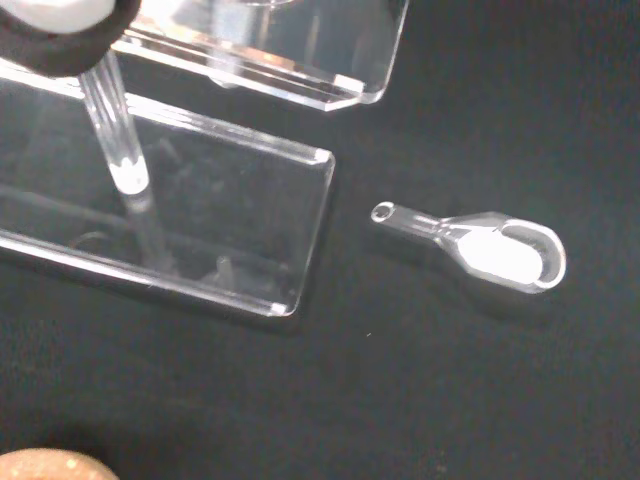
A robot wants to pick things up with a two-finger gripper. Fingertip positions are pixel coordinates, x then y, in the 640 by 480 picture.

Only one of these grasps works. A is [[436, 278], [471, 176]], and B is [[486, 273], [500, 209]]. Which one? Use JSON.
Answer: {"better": "B", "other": "slips"}

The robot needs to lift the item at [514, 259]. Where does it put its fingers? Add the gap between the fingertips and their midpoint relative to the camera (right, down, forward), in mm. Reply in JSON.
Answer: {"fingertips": [[484, 277], [504, 208]], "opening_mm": 44, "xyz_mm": [94, 1, 333]}

